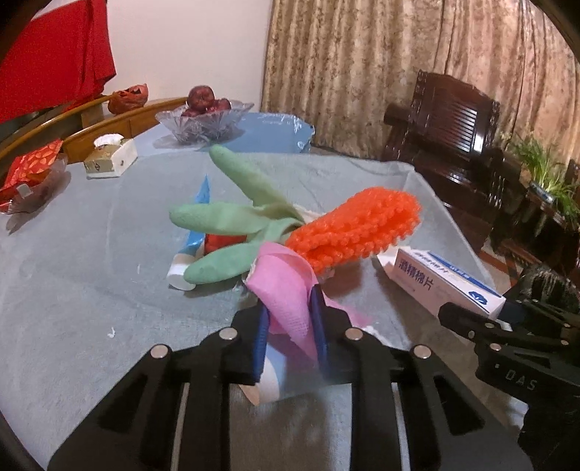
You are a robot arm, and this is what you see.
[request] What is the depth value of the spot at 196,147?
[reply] roughly 484 mm
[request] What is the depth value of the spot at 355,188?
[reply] roughly 340 mm
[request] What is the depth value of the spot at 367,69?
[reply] roughly 1528 mm
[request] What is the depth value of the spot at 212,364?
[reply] roughly 61 mm
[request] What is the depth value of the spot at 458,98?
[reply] roughly 1104 mm
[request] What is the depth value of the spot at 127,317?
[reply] roughly 153 mm
